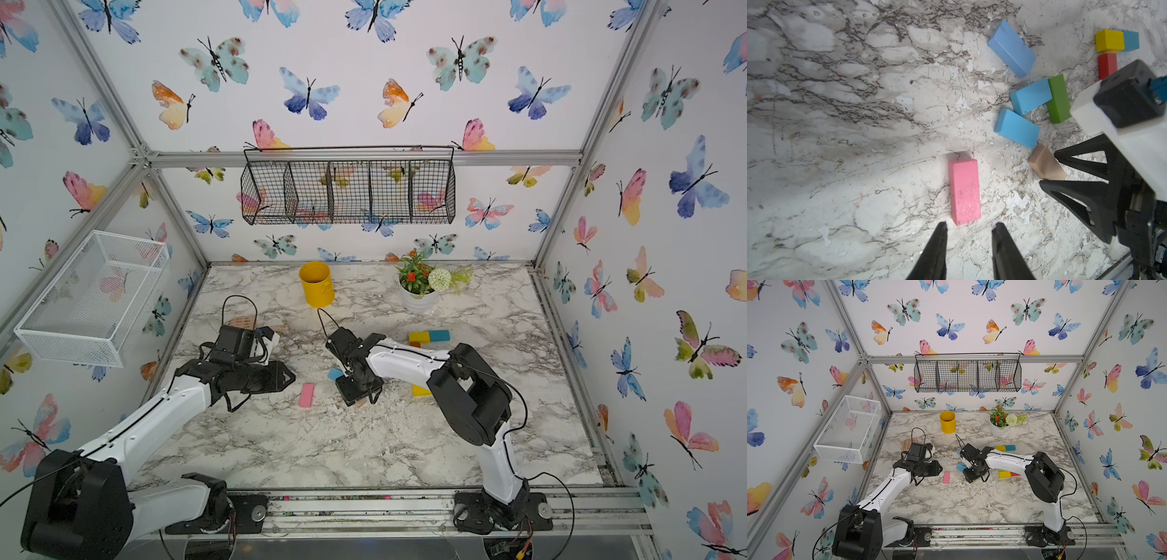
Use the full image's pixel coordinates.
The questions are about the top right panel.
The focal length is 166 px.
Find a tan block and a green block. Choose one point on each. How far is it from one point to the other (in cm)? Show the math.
Tan block: at (1044, 163), depth ≈ 22.0 cm
Green block: at (1058, 99), depth ≈ 23.0 cm
Difference across the image ≈ 8.6 cm
Depth difference = 23.0 - 22.0 = 1.0 cm
Total distance = sqrt(difference across the image^2 + depth difference^2) = sqrt(8.6^2 + 1.0^2) = 8.7 cm
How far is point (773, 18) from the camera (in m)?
0.124
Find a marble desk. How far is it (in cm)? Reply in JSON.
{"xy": [832, 106], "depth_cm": 13.9}
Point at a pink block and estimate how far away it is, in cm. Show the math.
Pixel: (965, 192)
Edges: (962, 160), (966, 223)
Span in the image = sqrt((966 - 962)^2 + (223 - 160)^2) = 63 px
Actual span ≈ 6.2 cm
Depth = focal length * actual span / span in the image = 166 * 6.2 / 63 = 16.3 cm
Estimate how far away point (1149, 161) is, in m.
0.108
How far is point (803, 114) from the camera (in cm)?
13.1
